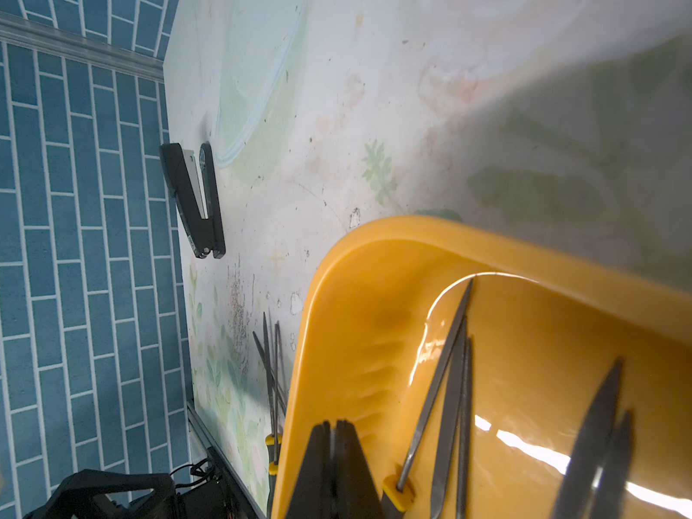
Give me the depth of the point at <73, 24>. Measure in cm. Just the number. 53.3
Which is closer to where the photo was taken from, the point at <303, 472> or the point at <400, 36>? point at <303, 472>
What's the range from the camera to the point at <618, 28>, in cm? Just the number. 9.7
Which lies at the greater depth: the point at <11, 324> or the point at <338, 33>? point at <11, 324>
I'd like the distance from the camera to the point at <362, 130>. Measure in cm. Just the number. 17.9
